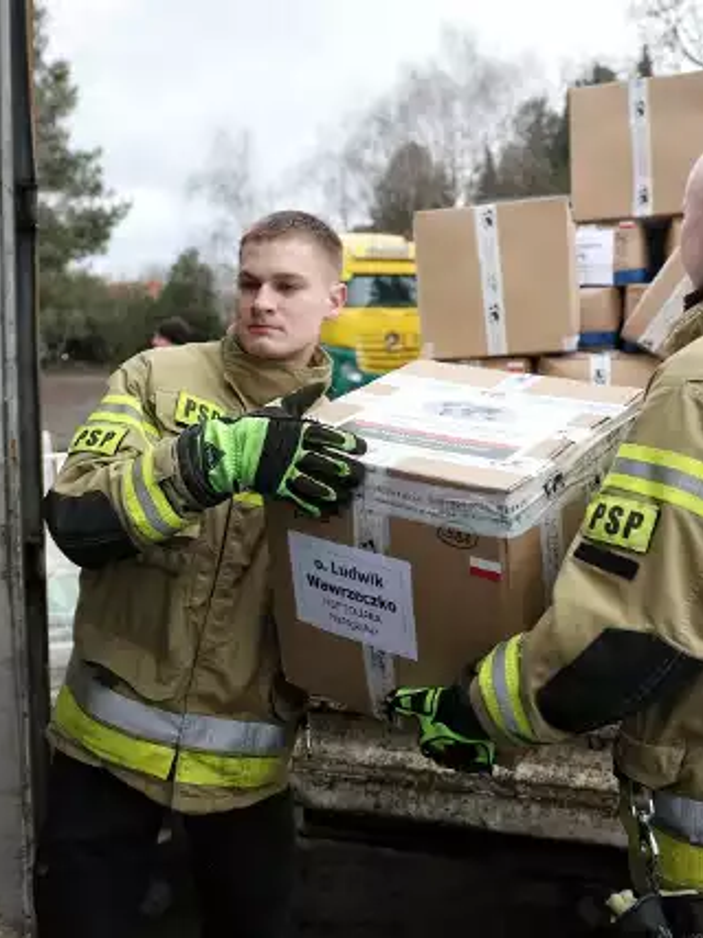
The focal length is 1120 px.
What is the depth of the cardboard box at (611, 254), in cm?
473.0
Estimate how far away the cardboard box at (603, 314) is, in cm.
467.2
